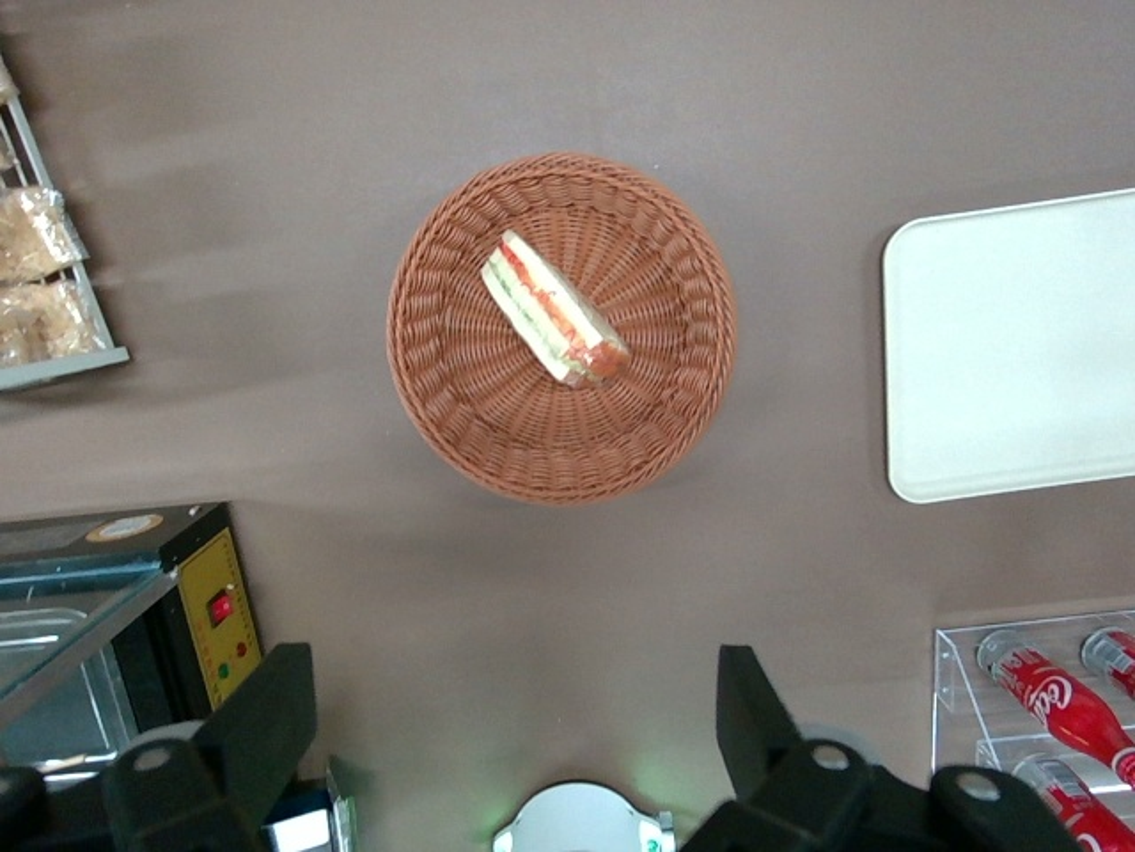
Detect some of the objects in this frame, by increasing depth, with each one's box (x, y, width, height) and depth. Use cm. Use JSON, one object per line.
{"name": "black toaster oven", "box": [0, 504, 261, 282], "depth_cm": 49.8}
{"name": "packaged bread", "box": [481, 231, 150, 156], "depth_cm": 51.2}
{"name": "red soda bottle", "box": [977, 630, 158, 156], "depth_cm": 58.6}
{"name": "packaged bread", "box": [0, 280, 103, 86], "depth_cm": 60.0}
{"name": "white tray", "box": [883, 190, 252, 312], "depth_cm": 63.0}
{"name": "round wicker basket", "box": [387, 153, 349, 351], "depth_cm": 63.3}
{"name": "red soda bottle", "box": [1014, 758, 121, 94], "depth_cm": 63.9}
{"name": "clear plastic bin", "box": [931, 611, 204, 216], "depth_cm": 73.3}

